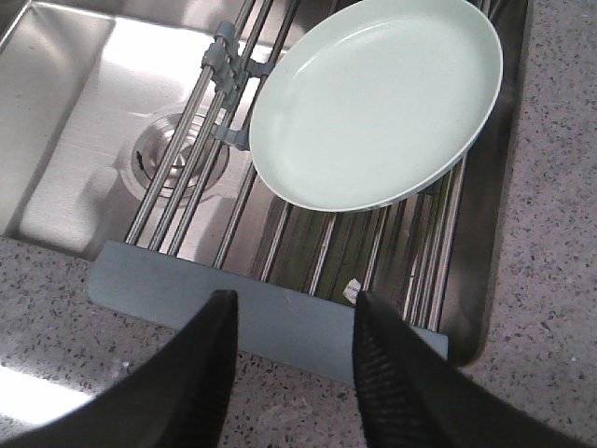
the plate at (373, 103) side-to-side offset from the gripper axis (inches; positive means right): 2
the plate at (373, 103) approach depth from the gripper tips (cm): 25
